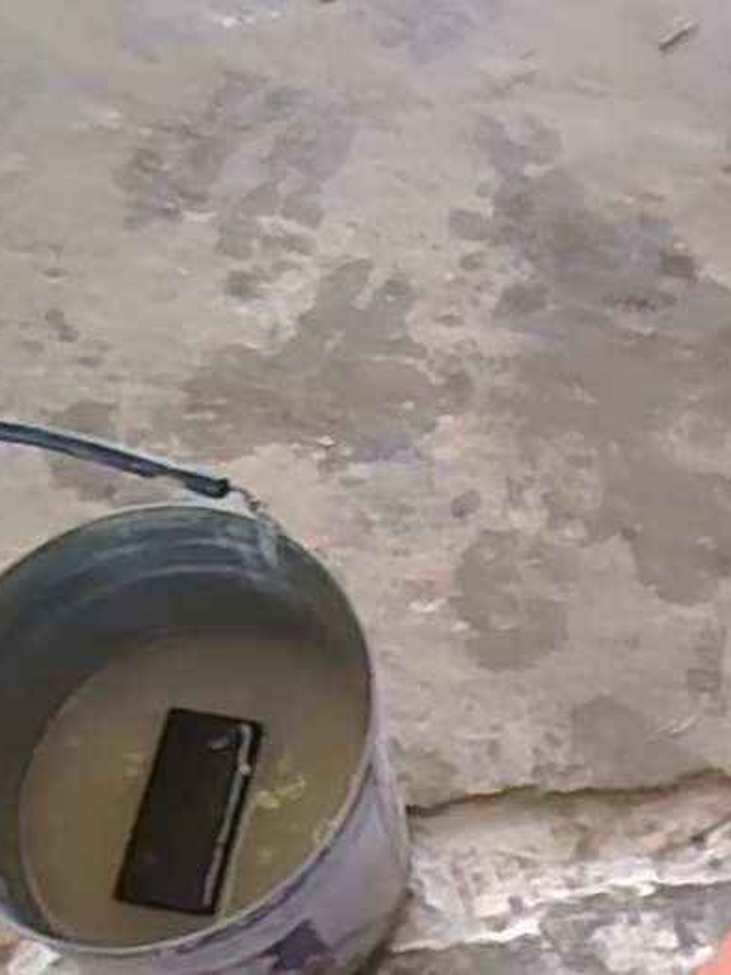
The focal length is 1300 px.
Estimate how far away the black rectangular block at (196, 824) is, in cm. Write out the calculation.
Edge pixels: (213, 714), (162, 911)
Physical size: about 13.8 cm
Size in pixels = sqrt((213 - 162)^2 + (911 - 714)^2) = 203 px
Depth = focal length * physical size / size in pixels = 1300 * 13.8 / 203 = 88.4 cm
